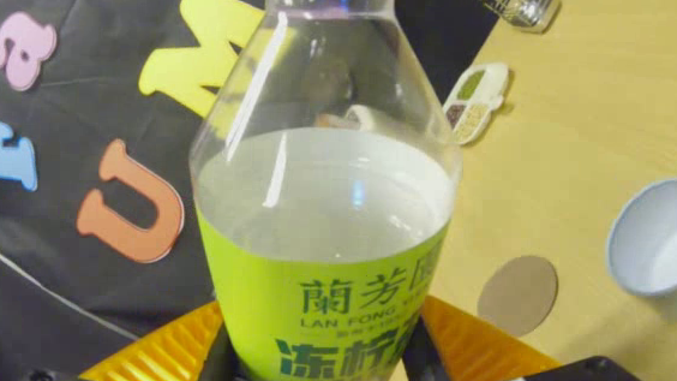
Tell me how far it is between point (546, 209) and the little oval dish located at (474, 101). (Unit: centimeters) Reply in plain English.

A straight line from point (546, 209) to the little oval dish located at (474, 101) would be 31.0 cm long.

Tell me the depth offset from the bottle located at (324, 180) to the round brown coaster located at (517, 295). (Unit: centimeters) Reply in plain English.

In this image, the round brown coaster located at (517, 295) is behind the bottle located at (324, 180) by roughly 27.9 cm.

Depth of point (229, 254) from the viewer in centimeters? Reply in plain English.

Point (229, 254) is at a depth of 8.0 cm.

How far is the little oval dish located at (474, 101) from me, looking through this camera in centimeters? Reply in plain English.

The little oval dish located at (474, 101) appears at a camera distance of 61.7 cm.

